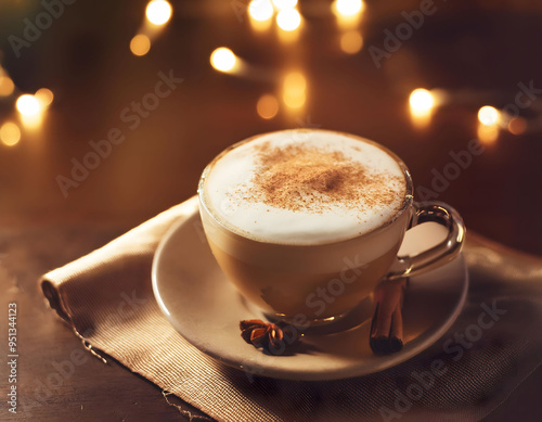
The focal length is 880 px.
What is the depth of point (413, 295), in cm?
43.1
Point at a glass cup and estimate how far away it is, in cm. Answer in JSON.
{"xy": [324, 264], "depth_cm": 39.2}
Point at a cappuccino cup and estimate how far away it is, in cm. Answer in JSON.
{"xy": [315, 222], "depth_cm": 39.3}
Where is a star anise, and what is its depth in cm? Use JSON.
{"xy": [265, 334], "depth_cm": 40.3}
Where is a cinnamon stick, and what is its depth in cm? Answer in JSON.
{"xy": [388, 317], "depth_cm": 41.0}
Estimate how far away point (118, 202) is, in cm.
52.8
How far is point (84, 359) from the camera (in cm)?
41.3
